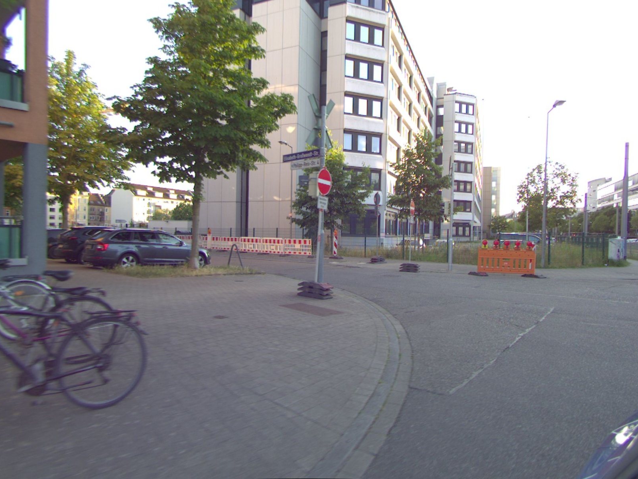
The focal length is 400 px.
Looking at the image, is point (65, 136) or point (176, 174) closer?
point (176, 174)

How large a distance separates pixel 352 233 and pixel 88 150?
21725 millimetres

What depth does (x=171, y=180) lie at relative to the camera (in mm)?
14045

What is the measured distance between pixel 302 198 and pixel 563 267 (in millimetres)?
15843

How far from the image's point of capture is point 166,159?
13.1 m

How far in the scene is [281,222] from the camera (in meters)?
33.8

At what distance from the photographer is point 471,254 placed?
68.7 ft

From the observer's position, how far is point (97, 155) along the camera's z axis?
1993cm

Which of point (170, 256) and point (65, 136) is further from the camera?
point (65, 136)

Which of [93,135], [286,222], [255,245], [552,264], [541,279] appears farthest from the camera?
[286,222]

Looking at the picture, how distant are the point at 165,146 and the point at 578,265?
62.8ft

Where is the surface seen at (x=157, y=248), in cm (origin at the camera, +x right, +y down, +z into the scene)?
(-577, 32, 1393)

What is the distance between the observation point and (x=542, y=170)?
71.8ft

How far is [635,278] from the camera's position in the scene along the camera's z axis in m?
14.8

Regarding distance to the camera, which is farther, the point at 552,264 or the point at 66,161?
the point at 66,161

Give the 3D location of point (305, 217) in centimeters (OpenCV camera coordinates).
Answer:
(-97, -148, 2741)

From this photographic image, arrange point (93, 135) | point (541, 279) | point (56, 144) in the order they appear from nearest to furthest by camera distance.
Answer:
1. point (93, 135)
2. point (541, 279)
3. point (56, 144)

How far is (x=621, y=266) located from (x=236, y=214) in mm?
27629

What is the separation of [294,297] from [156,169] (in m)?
7.62

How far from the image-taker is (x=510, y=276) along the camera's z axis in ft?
48.0

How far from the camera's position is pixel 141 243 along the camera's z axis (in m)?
13.5

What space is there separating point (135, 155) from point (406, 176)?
1552 centimetres

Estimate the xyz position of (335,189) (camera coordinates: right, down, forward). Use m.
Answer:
(1.19, -3.57, 29.35)
